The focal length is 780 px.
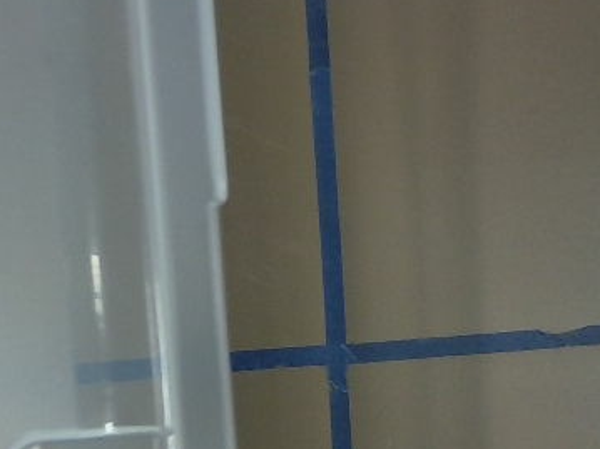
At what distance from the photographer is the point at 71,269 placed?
35.2 cm

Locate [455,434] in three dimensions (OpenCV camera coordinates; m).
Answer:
(0.076, 0.103, 0.384)

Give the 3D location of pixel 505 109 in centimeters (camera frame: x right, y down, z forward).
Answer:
(9.7, -5.5, 38.1)

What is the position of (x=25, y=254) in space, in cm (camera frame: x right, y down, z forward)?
(-12.5, 1.4, 34.8)

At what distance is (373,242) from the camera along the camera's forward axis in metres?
0.37

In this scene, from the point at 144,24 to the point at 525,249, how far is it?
0.21m

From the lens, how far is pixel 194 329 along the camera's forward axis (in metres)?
0.36

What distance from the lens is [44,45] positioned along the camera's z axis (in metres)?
0.35

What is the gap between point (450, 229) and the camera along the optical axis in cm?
37.9

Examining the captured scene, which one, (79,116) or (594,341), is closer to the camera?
(79,116)

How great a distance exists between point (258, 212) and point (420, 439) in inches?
5.39

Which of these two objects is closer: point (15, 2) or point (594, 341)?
point (15, 2)

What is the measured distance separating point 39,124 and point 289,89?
0.12 metres

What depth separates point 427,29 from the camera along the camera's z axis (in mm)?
373

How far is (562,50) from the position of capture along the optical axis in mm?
383

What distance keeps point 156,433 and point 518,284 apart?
189 mm

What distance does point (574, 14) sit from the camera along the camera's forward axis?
38.3 centimetres

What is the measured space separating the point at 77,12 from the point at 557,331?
27.3 centimetres

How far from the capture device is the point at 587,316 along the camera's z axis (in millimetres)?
392

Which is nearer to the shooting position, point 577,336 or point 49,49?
point 49,49

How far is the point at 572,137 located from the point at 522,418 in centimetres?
13.9
